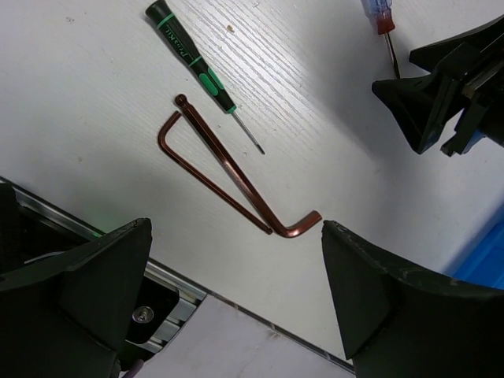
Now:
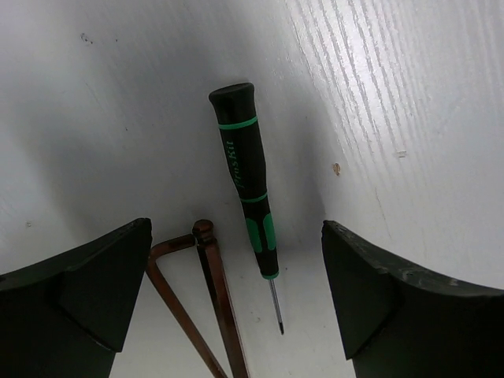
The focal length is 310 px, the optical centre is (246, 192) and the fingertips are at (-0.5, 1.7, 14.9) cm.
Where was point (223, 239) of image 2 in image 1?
[196, 103]
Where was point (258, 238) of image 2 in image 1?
[211, 83]
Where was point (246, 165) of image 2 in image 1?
[182, 39]
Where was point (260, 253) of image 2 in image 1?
[217, 96]
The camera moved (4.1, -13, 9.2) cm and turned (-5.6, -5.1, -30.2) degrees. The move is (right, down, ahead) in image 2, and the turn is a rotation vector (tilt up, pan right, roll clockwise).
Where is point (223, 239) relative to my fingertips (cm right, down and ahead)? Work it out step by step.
In image 1: (196, 103)
Lens distortion: small
With the camera's turn undone = (196, 103) rotated by (5.6, 5.1, 30.2) degrees = (282, 64)
Disparity in y = 64 - 239 = -175 px
Pixels from centre = 64 - 192 = -128 px
Depth = (focal length · move down - pixels from centre · move ahead) / disparity = (310 · (-13) - (-128) · 9.2) / (-175) = (-4030 - (-1177.6)) / (-175) = -2852.4 / (-175) = 16.3 cm
Right of the camera = (x - centre x) · depth / focal length = (223 - 246) · 16.3 / 310 = -1.2 cm
Down from the camera = (y - centre y) · depth / focal length = (239 - 192) · 16.3 / 310 = 2.5 cm
From the fingertips = (right, down, depth) - fingertips = (-1.2, 2.5, 16.3) - (-0.5, 1.7, 14.9) = (-0.7, 0.8, 1.4) cm
Between the fingers? maybe
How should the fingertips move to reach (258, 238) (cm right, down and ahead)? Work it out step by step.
In image 1: (211, 83)
Lens distortion: small
With the camera's turn undone = (211, 83) rotated by (5.6, 5.1, 30.2) degrees = (307, 53)
Disparity in y = 53 - 238 = -185 px
Pixels from centre = 53 - 192 = -139 px
Depth = (focal length · move down - pixels from centre · move ahead) / disparity = (310 · (-13) - (-139) · 9.2) / (-185) = (-4030 - (-1278.8)) / (-185) = -2751.2 / (-185) = 14.9 cm
Right of the camera = (x - centre x) · depth / focal length = (258 - 246) · 14.9 / 310 = 0.6 cm
Down from the camera = (y - centre y) · depth / focal length = (238 - 192) · 14.9 / 310 = 2.2 cm
From the fingertips = (right, down, depth) - fingertips = (0.6, 2.2, 14.9) - (-0.5, 1.7, 14.9) = (1.1, 0.5, 0.0) cm
Between the fingers? yes
